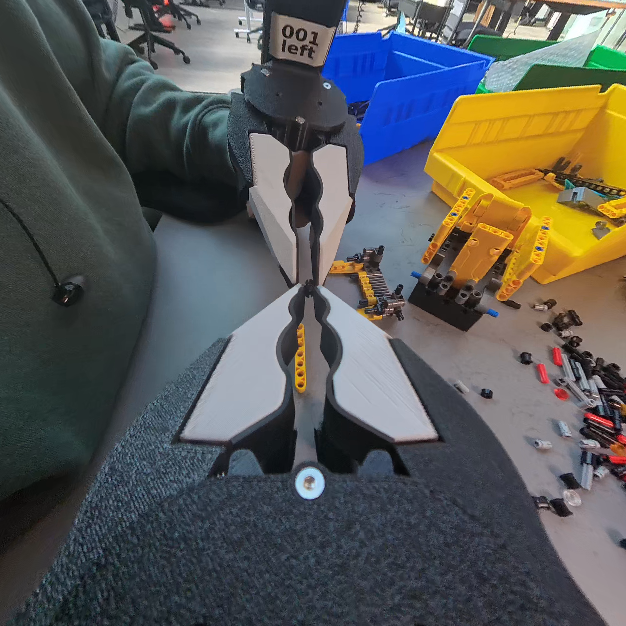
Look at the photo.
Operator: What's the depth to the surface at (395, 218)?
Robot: 323mm.
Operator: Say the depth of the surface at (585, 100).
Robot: 356mm.
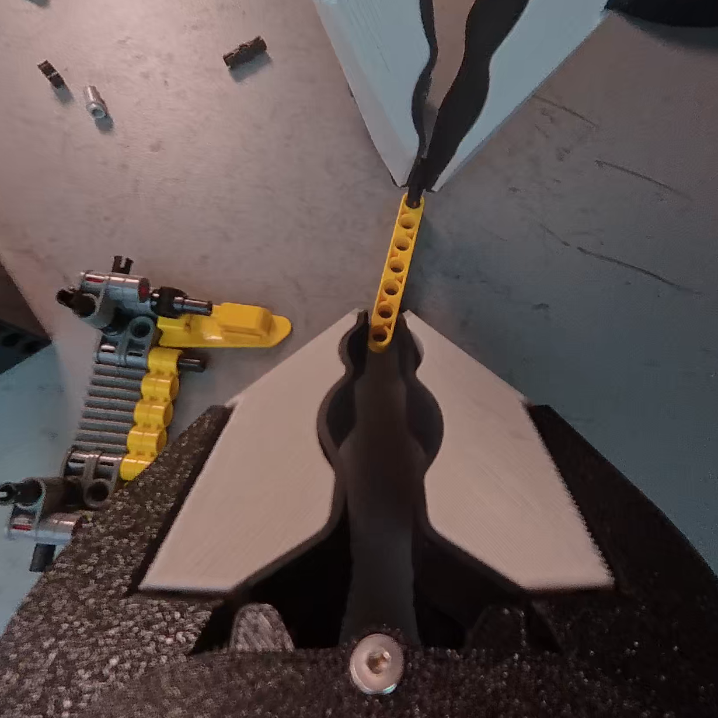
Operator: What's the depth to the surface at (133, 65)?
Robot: 178mm.
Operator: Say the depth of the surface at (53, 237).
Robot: 162mm.
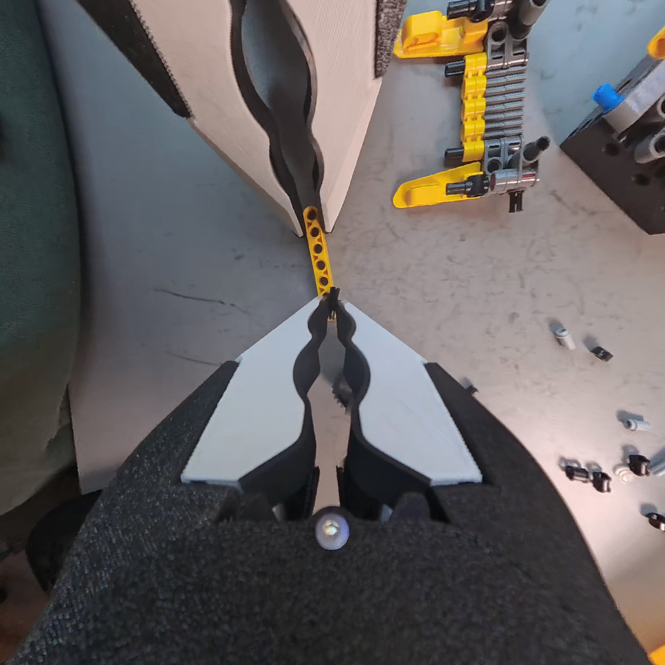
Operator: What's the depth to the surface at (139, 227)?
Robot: 169mm.
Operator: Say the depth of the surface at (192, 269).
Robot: 170mm.
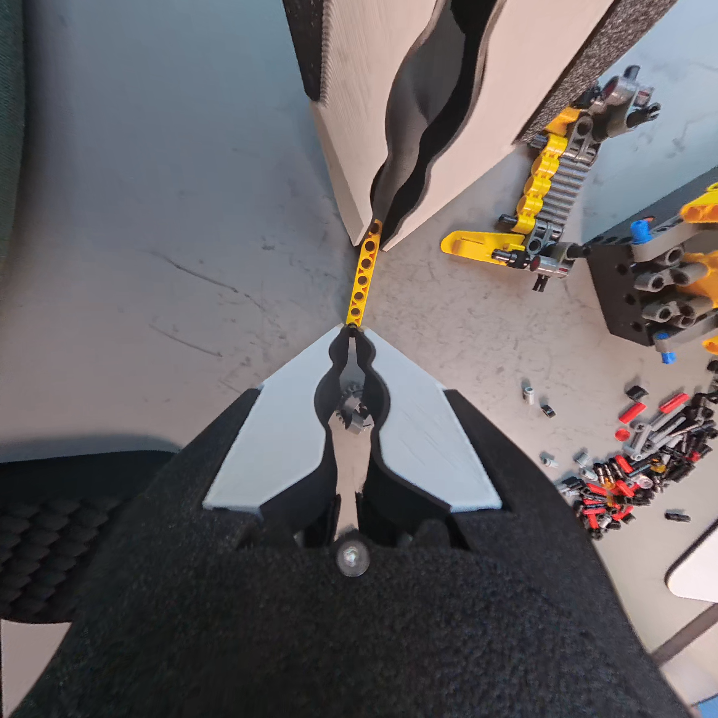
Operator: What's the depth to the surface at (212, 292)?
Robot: 153mm.
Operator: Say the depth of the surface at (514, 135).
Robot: 93mm.
